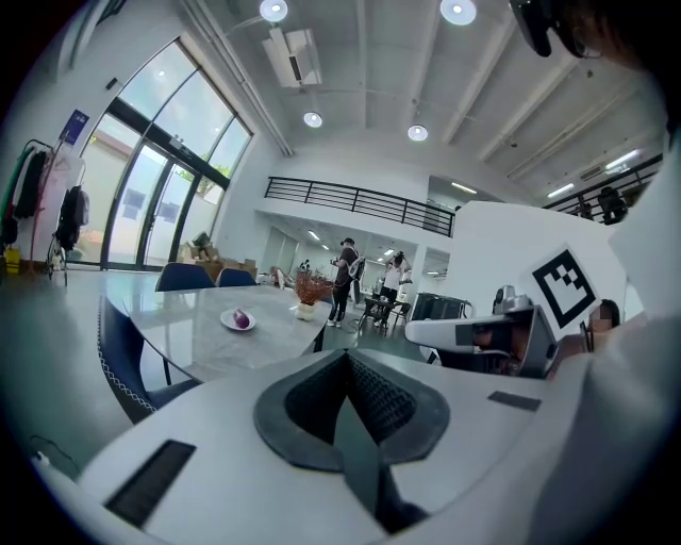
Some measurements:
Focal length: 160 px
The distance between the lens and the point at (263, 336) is 49.2 cm.
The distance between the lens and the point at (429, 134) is 424.4 cm.
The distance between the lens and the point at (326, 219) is 448.2 cm.
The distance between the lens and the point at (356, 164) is 457.0 cm.
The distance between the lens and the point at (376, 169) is 450.6 cm.
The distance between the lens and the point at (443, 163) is 423.8 cm.
